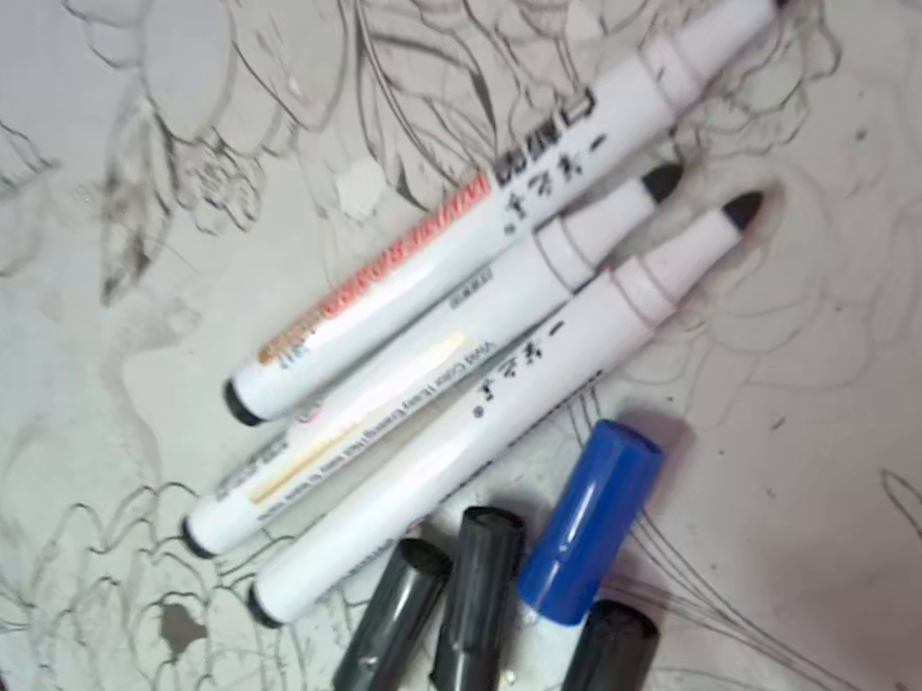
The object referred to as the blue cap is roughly 0.036 meters long.
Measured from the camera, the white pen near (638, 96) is 0.111 meters away.
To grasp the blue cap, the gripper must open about 0.013 meters.
